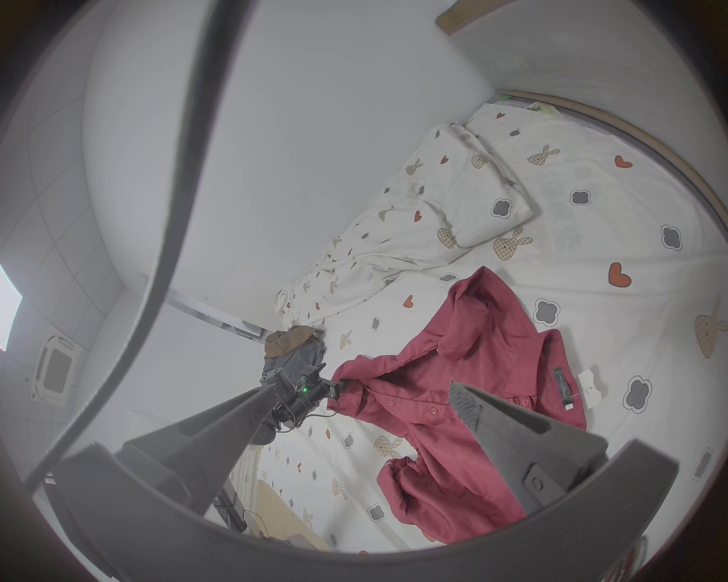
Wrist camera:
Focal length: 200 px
(1) Can you tell how far the spot at <332, 341> is from the camera?
Solution: 829 millimeters, roughly.
(2) Out of the spot at <264, 138> and the spot at <237, 260>, which one is the farther away?
Solution: It's the spot at <237, 260>.
(3) Find the depth of the spot at <490, 213>.
Solution: Around 349 millimeters.
(4) How far is the spot at <202, 217> from where the picture was taken?
Solution: It's about 1089 millimeters away.
(5) If I'm looking through this camera, how far away is the spot at <445, 382>?
Solution: Depth: 336 millimeters.
(6) Judging from the image, how far is the spot at <237, 260> from the spot at <445, 382>?
Solution: roughly 1658 millimeters
